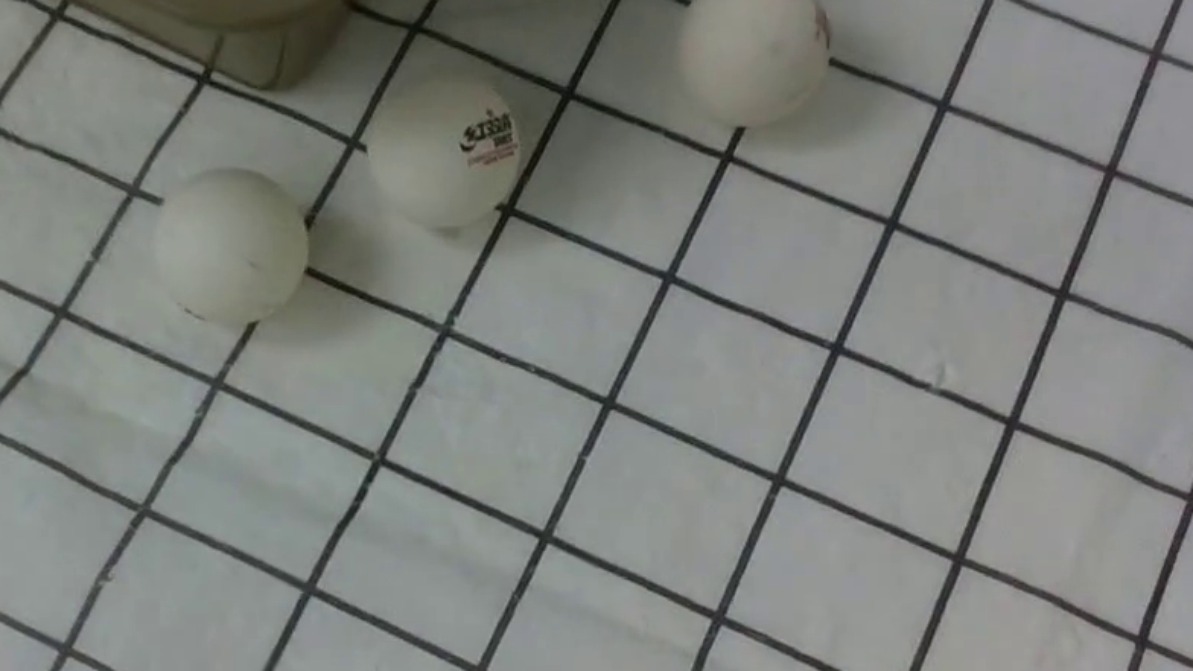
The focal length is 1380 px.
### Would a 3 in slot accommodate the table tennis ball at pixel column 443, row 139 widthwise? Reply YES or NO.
YES

